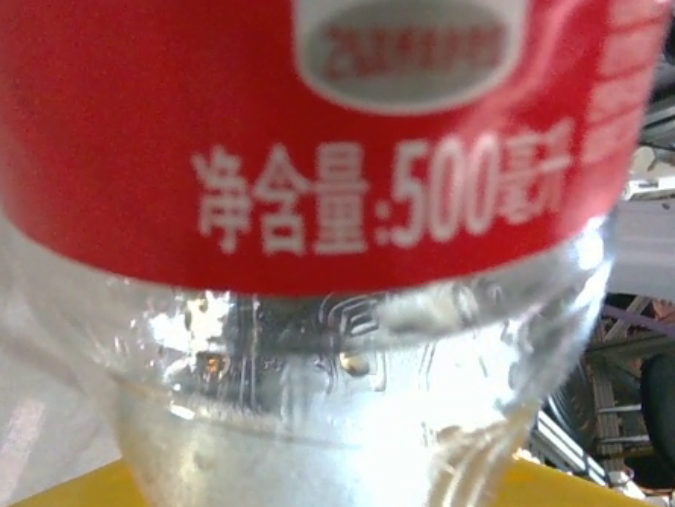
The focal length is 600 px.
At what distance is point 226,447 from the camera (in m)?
0.062

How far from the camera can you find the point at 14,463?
0.276 meters

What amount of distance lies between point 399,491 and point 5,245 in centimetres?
30.1

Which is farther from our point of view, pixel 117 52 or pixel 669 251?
pixel 669 251

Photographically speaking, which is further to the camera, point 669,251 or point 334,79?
point 669,251

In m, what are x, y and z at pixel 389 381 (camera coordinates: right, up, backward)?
(0.005, -0.013, -0.063)

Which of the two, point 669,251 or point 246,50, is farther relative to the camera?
point 669,251

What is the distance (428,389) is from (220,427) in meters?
0.022

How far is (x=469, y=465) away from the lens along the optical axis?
66mm

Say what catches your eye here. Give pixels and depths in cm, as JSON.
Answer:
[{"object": "bottle", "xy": [296, 69], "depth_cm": 5.1}]

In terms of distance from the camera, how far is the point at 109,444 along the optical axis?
1.045ft

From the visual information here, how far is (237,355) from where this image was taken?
60 mm

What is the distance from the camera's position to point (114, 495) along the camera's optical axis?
0.072 meters

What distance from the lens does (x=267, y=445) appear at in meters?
0.061

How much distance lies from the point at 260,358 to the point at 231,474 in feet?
0.042

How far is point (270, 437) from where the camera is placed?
6.1 centimetres

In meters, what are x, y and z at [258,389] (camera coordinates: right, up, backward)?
(-0.008, -0.014, -0.060)
